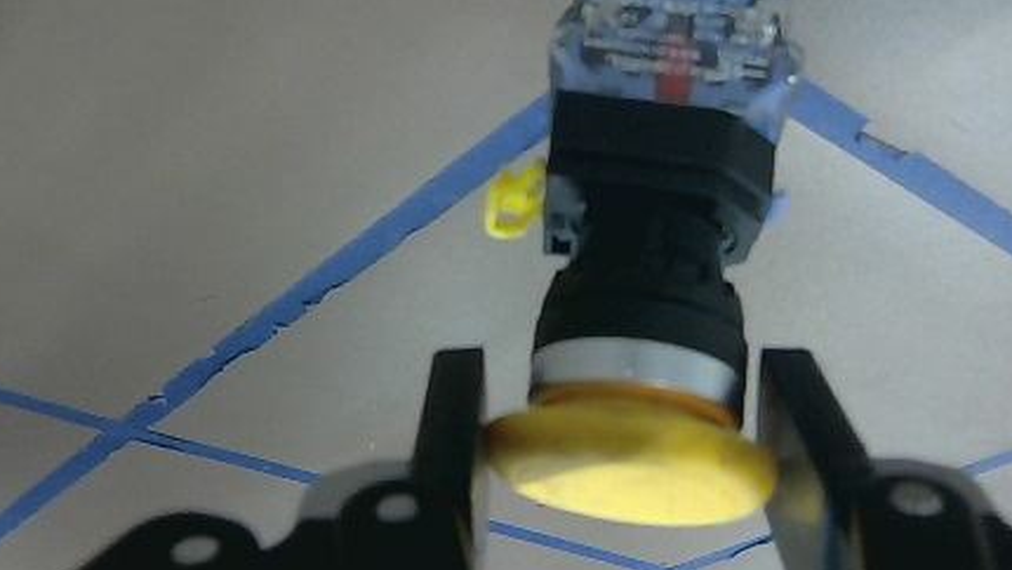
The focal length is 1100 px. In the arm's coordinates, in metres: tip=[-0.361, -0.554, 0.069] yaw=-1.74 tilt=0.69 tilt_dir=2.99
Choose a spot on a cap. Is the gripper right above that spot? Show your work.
Cap: pixel (624, 462)
Going straight down, the gripper lands at: (625, 396)
Offset right in the picture ≈ -0.001 m
Offset up in the picture ≈ 0.019 m, ignoring height (the point only appears below the landing spot because of the viewpoint)
Picture right, in the arm's axes = (cos(yaw), sin(yaw)) = (cos(-1.74), sin(-1.74)) = (-0.168, -0.986)
Picture up, in the arm's axes = (-sin(yaw), cos(yaw)) = (0.986, -0.168)
Move = offset right * picture right + offset up * picture up = -0.001 * (-0.168, -0.986) + 0.019 * (0.986, -0.168) = (0.019, -0.002) m
New position = tip + move = (-0.361, -0.554) + (0.019, -0.002) = (-0.342, -0.556) m
Distance to move = sqrt(0.019^2 + (-0.002)^2) = 0.019 m
Lined up (within 0.02 m)? 0.019 < 0.02, so yes
